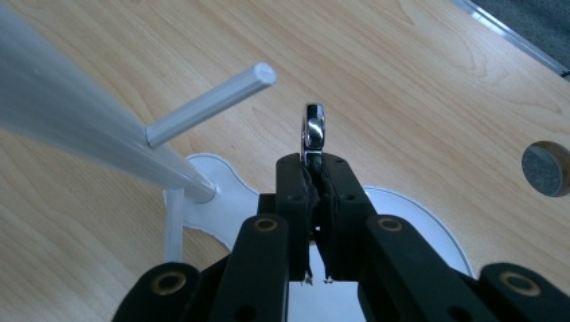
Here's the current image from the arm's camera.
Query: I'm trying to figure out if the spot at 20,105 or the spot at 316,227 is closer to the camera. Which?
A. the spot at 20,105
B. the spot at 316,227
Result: A
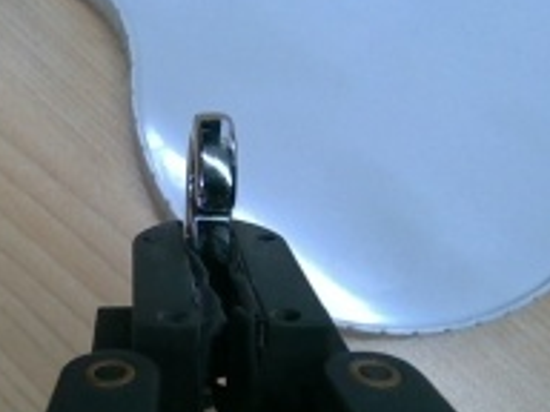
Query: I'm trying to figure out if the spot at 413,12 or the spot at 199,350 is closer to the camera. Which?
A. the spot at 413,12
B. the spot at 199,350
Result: B
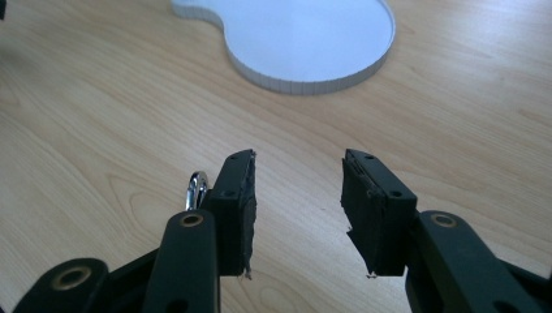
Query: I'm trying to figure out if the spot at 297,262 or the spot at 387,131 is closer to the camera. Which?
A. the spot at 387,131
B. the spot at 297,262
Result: B
